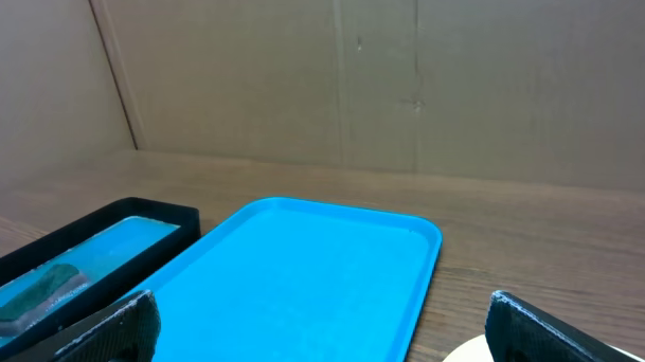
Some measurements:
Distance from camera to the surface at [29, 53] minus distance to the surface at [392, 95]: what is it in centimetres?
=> 19.5 cm
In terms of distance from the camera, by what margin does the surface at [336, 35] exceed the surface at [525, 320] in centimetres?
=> 52.2 cm
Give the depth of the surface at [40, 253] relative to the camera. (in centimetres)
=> 46.2 cm
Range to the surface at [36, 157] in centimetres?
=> 83.1 cm
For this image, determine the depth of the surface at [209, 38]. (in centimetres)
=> 73.1 cm
